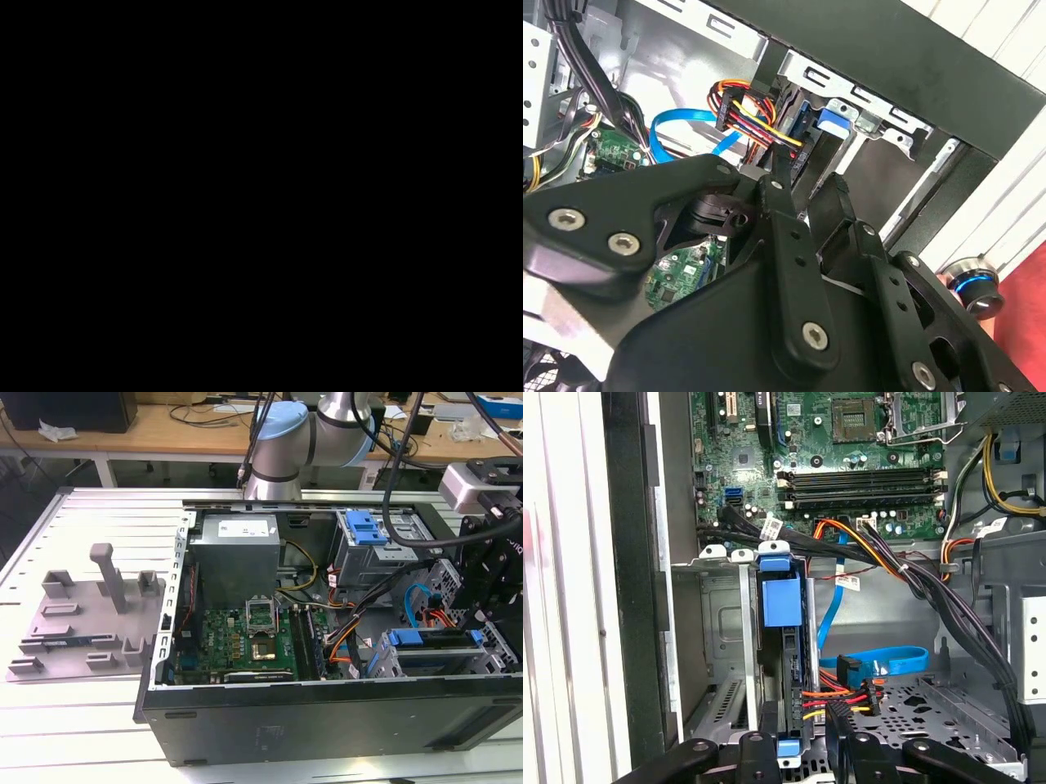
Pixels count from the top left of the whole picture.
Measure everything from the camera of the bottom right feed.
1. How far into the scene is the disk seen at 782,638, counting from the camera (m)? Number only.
0.189
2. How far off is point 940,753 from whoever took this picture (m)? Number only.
0.103
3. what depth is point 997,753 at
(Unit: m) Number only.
0.204
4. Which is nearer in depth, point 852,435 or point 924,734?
point 924,734
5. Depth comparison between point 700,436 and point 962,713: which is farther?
point 700,436
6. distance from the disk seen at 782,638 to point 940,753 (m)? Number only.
0.103
